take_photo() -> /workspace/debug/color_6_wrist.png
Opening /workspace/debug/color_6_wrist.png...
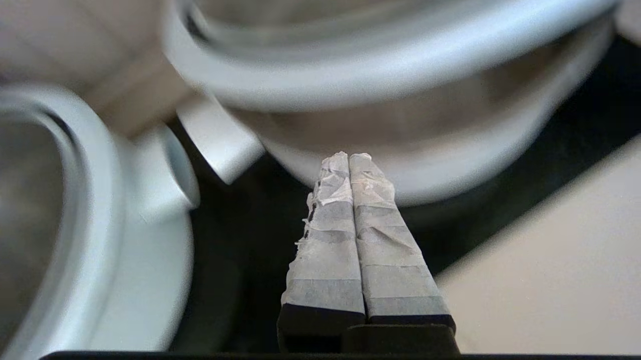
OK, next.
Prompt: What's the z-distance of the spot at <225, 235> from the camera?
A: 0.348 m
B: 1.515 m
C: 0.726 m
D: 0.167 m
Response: A

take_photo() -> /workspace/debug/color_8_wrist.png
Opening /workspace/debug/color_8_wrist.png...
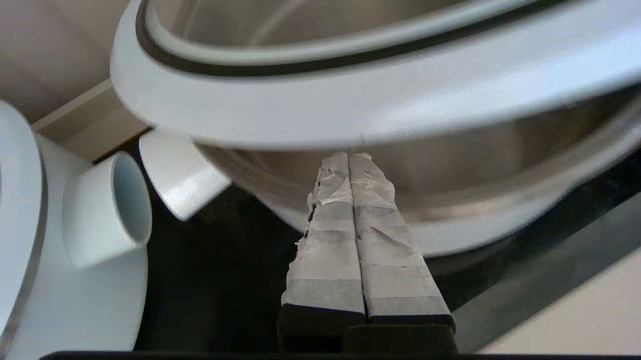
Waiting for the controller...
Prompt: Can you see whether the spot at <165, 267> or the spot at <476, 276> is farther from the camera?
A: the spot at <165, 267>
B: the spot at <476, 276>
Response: A

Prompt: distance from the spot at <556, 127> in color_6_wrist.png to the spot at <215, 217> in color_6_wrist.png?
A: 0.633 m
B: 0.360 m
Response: B

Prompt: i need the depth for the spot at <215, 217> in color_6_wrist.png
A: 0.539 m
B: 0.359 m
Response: B

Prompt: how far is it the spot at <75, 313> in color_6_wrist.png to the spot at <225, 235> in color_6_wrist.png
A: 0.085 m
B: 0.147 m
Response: B

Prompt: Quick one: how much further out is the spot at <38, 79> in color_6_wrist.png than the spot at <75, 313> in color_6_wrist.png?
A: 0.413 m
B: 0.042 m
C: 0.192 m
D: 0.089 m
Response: C

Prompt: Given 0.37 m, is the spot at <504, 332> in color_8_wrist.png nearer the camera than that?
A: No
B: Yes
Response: B

